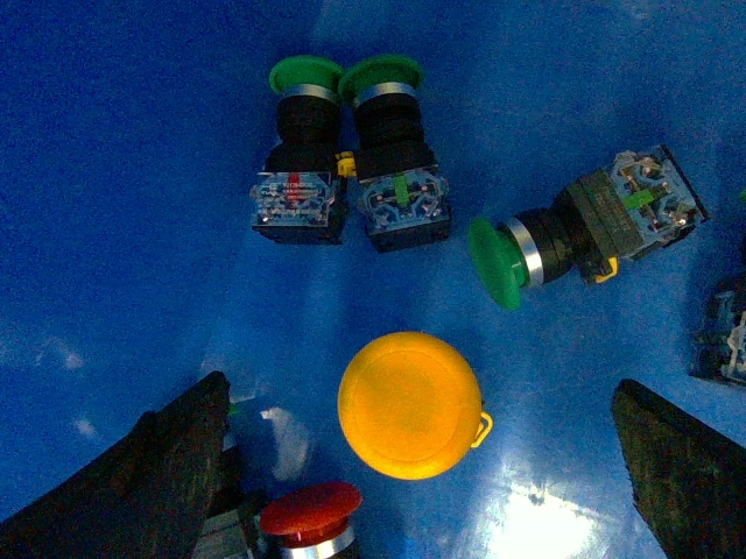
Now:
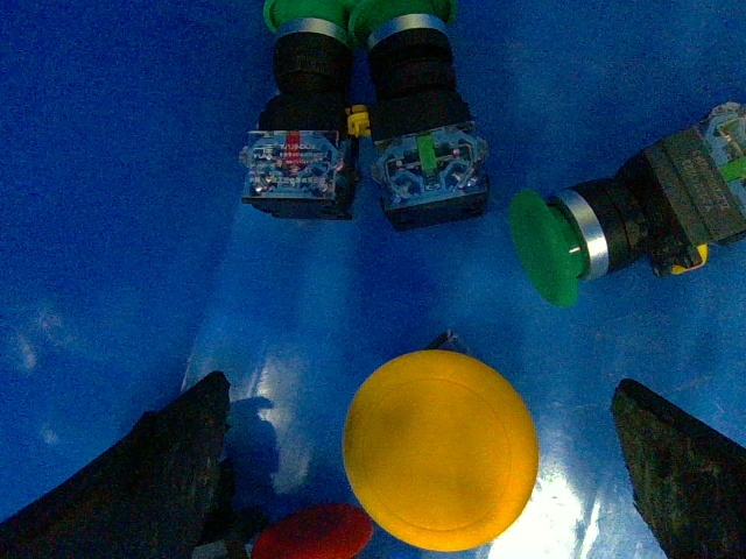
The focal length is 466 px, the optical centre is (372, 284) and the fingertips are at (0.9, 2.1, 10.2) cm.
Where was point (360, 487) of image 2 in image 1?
[351, 433]
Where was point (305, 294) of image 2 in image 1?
[303, 307]
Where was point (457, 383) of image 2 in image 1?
[420, 355]
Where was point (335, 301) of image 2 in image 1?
[327, 312]
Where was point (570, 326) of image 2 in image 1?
[520, 328]
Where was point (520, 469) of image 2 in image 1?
[468, 417]
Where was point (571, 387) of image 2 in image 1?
[523, 377]
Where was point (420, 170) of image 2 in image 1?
[396, 203]
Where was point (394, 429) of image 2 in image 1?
[376, 388]
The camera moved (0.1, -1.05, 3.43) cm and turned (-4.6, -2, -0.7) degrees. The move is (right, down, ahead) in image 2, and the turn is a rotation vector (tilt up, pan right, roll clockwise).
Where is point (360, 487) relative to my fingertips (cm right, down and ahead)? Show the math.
In image 1: (351, 433)
Lens distortion: small
Corrected for the turn = (351, 433) rotated by (4.6, 2, 0.7) degrees = (366, 392)
Parallax in y = 392 − 487 = -95 px
Pixels from centre = 392 − 284 = 108 px
Depth = (focal length × move down − pixels from centre × move ahead) ÷ parallax = (466 × (-1.05) − 108 × 3.43) ÷ (-95) = (-489.3 − 370.44) ÷ (-95) = -859.74 ÷ (-95) = 9.0 cm
Right of the camera = (x − centre x) × depth ÷ focal length = (360 − 372) × 9.0 ÷ 466 = -0.2 cm
Down from the camera = (y − centre y) × depth ÷ focal length = (487 − 284) × 9.0 ÷ 466 = 3.9 cm
From the fingertips = (right, down, depth) − fingertips = (-0.2, 3.9, 9.0) − (0.9, 2.1, 10.2) = (-1.1, 1.8, -1.2) cm
Would the fingertips close on that exact spot? maybe
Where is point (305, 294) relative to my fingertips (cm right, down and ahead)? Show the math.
In image 1: (303, 307)
Lens distortion: small
Corrected for the turn = (303, 307) rotated by (4.6, 2, 0.7) degrees = (320, 269)
Parallax in y = 269 − 294 = -25 px
Pixels from centre = 269 − 284 = -15 px
Depth = (focal length × move down − pixels from centre × move ahead) ÷ parallax = (466 × (-1.05) − (-15) × 3.43) ÷ (-25) = (-489.3 − (-51.45)) ÷ (-25) = -437.85 ÷ (-25) = 17.5 cm
Right of the camera = (x − centre x) × depth ÷ focal length = (305 − 372) × 17.5 ÷ 466 = -2.5 cm
Down from the camera = (y − centre y) × depth ÷ focal length = (294 − 284) × 17.5 ÷ 466 = 0.4 cm
From the fingertips = (right, down, depth) − fingertips = (-2.5, 0.4, 17.5) − (0.9, 2.1, 10.2) = (-3.4, -1.7, 7.3) cm
Would the fingertips close on that exact spot? no
